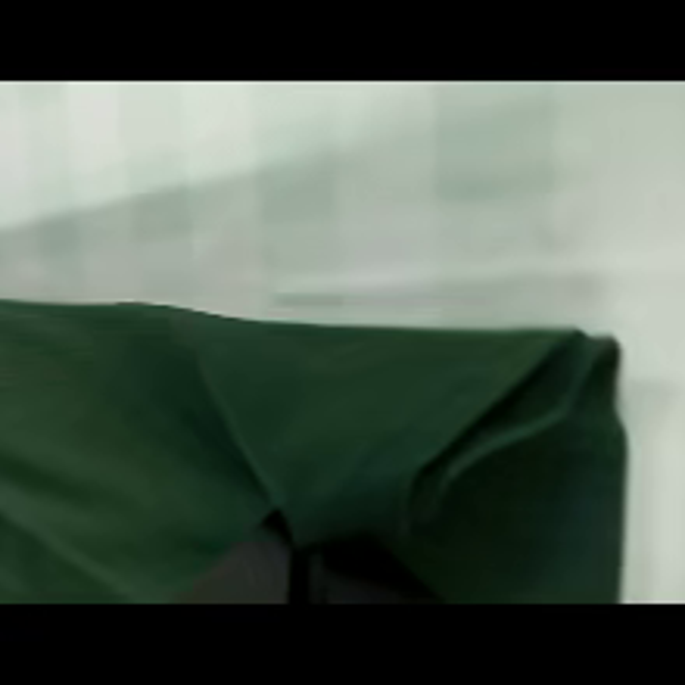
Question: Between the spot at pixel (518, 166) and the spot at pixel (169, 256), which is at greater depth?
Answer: spot at pixel (169, 256)

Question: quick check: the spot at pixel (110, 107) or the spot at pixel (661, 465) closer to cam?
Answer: spot at pixel (661, 465)

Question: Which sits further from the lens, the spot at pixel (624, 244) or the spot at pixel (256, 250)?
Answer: spot at pixel (256, 250)

